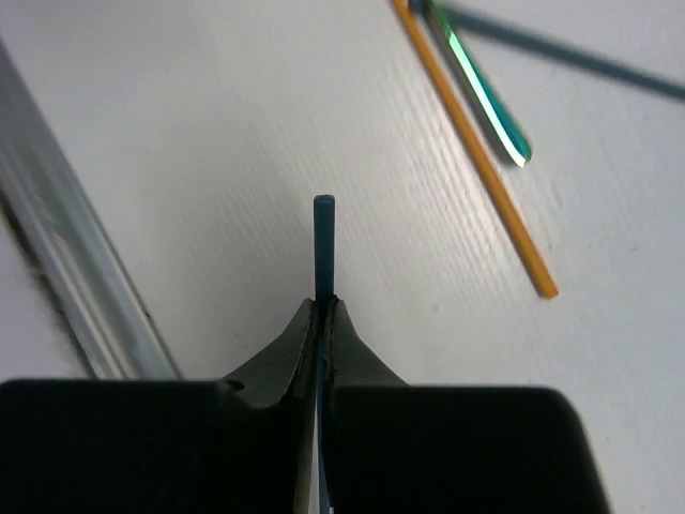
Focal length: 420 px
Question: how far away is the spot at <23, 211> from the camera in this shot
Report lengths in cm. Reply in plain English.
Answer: The spot at <23, 211> appears at a camera distance of 21.8 cm.

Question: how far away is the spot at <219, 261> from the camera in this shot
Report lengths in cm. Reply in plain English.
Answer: The spot at <219, 261> appears at a camera distance of 21.4 cm.

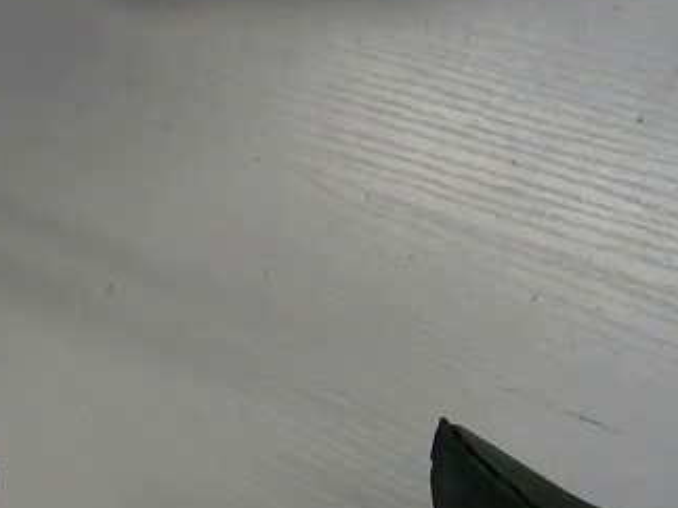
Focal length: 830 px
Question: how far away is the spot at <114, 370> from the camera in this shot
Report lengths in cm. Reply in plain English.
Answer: The spot at <114, 370> appears at a camera distance of 29.6 cm.

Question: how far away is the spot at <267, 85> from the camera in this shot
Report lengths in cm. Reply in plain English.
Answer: The spot at <267, 85> appears at a camera distance of 29.7 cm.

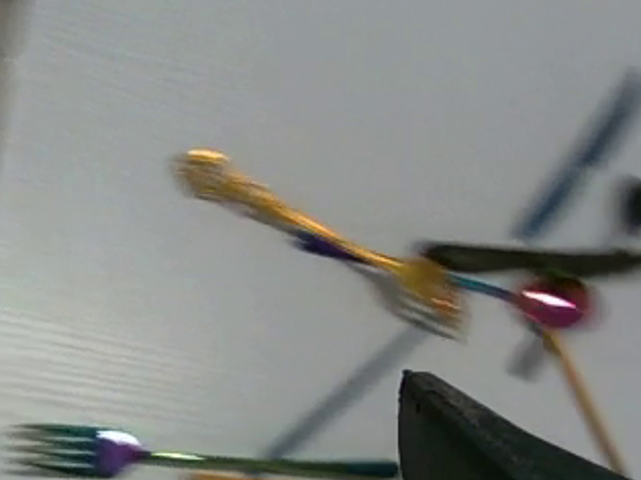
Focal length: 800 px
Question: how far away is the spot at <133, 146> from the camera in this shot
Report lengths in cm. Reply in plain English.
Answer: The spot at <133, 146> appears at a camera distance of 42.0 cm.

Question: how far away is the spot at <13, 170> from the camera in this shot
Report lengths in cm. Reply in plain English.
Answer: The spot at <13, 170> appears at a camera distance of 38.1 cm.

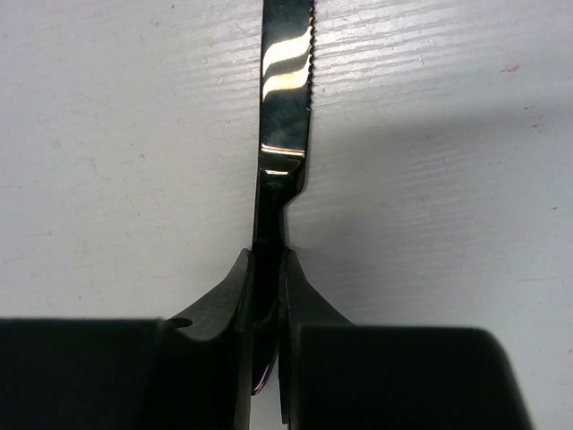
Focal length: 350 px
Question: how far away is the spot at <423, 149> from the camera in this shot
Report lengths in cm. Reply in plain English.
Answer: The spot at <423, 149> appears at a camera distance of 12.4 cm.

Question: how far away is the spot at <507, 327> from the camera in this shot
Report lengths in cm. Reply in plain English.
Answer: The spot at <507, 327> appears at a camera distance of 14.0 cm.

